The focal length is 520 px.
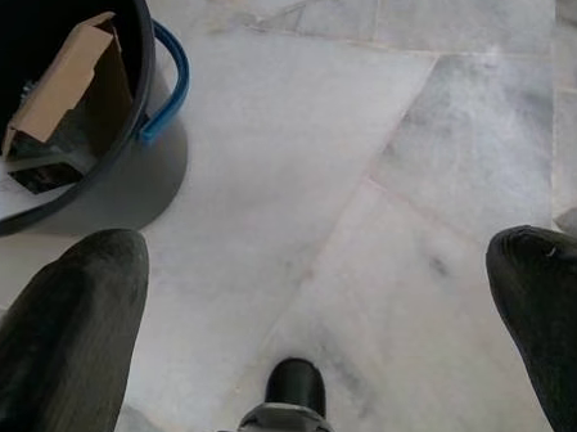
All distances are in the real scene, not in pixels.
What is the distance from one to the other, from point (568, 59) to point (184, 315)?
0.571 m

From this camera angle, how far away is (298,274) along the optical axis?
0.647 m

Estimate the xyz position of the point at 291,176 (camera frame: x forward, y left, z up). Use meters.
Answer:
(0.660, -0.002, 0.050)

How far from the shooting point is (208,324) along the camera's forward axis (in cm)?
64.4

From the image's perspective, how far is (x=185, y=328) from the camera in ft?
2.115

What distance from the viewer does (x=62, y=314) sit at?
0.210 ft

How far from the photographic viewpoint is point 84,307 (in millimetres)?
67

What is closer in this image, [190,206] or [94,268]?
[94,268]

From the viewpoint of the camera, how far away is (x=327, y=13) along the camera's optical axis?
0.683 meters

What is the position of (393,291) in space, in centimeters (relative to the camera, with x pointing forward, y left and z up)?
(64.3, -12.5, -9.0)

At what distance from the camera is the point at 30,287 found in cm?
6.9

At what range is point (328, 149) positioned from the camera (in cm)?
66.4

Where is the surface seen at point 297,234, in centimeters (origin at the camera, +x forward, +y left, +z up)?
(65.2, -1.0, -2.3)

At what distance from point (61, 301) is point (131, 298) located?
2.3 centimetres

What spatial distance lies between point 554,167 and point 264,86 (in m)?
0.369

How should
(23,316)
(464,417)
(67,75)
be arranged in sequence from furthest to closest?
1. (464,417)
2. (67,75)
3. (23,316)

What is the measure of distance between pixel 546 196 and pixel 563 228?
0.139 ft

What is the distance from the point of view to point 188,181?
661mm

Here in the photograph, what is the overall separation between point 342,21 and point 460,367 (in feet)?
1.482

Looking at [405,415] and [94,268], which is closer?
[94,268]

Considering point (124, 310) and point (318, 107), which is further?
point (318, 107)

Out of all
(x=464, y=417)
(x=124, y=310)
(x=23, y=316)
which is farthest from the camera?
(x=464, y=417)

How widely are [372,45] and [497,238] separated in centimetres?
62.1
